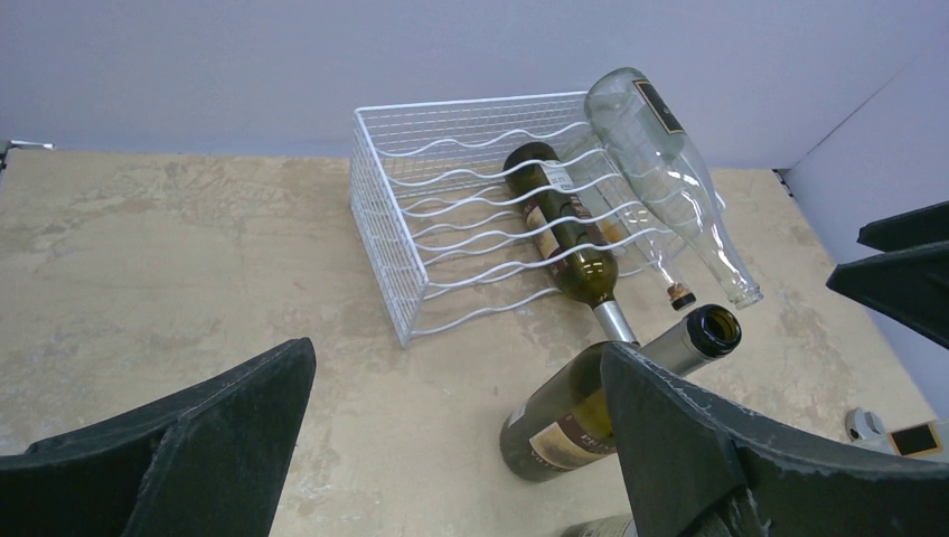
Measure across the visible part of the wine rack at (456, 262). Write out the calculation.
Actual size: about 31.0 cm
Edge pixels: (360, 234), (606, 156)
Apparent size = sqrt((606 - 360)^2 + (234 - 156)^2) = 258 px
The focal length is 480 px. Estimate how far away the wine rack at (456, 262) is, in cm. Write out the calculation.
Depth = focal length * actual size / apparent size = 480 * 31.0 / 258 = 57.7 cm
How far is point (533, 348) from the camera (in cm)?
55.4
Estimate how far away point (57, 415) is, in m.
0.400
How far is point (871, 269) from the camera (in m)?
0.222
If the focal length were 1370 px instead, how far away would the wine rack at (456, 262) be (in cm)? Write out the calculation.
Depth = focal length * actual size / apparent size = 1370 * 31.0 / 258 = 164.6 cm
